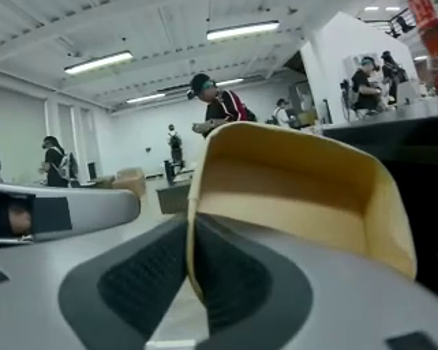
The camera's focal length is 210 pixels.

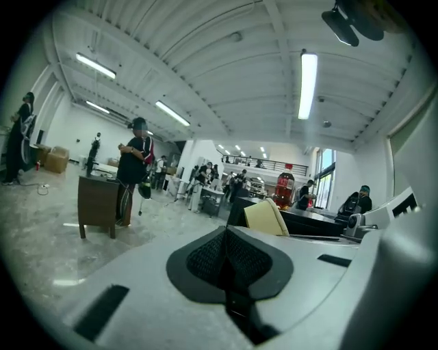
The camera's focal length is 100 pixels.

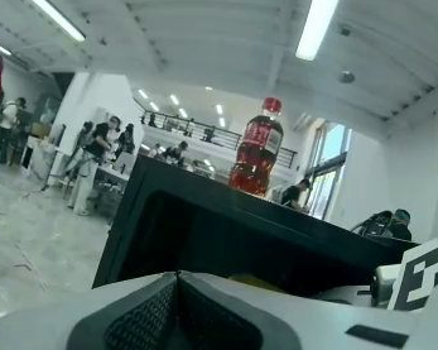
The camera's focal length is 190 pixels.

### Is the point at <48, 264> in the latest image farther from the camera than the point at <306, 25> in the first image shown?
no

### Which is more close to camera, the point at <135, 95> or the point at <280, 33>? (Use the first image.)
point at <280, 33>

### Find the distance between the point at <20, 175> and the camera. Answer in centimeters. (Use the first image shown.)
274

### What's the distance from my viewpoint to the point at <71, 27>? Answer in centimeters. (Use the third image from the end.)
165

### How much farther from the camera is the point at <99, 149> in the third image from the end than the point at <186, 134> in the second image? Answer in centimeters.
74

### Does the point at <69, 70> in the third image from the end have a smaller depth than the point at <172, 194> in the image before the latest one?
yes

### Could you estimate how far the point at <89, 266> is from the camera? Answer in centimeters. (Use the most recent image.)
142

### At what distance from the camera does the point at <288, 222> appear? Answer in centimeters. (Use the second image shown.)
25

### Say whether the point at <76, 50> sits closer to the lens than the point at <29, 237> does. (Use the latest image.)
no

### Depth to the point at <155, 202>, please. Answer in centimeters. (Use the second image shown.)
268

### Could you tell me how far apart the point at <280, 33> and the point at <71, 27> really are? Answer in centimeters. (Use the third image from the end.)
390

